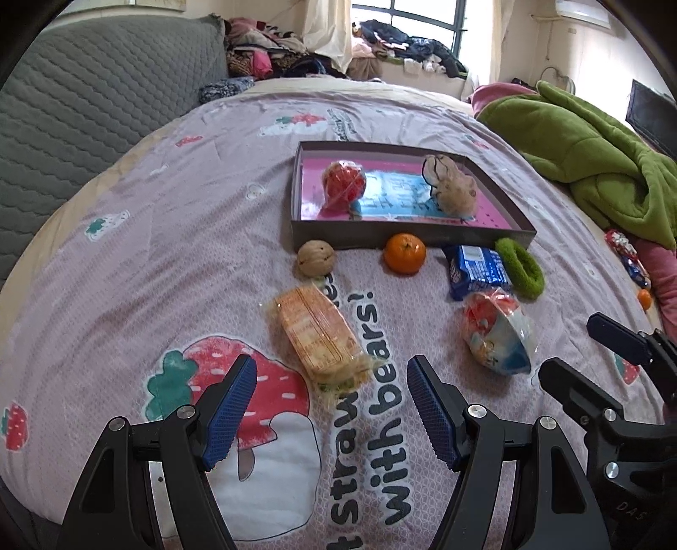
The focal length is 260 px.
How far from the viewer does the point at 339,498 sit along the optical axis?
120mm

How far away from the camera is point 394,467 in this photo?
0.426 feet

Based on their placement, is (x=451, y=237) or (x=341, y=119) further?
(x=341, y=119)

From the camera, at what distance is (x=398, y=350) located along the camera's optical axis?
0.603 ft

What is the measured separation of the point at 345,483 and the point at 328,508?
0.065ft

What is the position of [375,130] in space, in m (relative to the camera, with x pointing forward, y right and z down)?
(0.499, 0.091, -0.355)

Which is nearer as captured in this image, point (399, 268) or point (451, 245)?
point (399, 268)

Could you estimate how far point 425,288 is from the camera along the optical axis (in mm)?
223

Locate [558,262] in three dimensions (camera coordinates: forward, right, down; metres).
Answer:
(0.262, 0.311, -0.038)

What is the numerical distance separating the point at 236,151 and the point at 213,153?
47 mm

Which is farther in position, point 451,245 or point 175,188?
point 175,188

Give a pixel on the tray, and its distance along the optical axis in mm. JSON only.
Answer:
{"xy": [364, 243], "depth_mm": 251}

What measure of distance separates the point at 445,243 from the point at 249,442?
253 mm

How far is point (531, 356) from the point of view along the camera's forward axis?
135 millimetres

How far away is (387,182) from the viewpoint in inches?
13.55

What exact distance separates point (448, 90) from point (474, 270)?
10.058 ft

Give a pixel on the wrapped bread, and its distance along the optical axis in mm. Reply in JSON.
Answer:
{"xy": [320, 339], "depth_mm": 161}

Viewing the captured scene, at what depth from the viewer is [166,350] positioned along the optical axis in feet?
0.546

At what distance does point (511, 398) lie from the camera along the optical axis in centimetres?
15.2
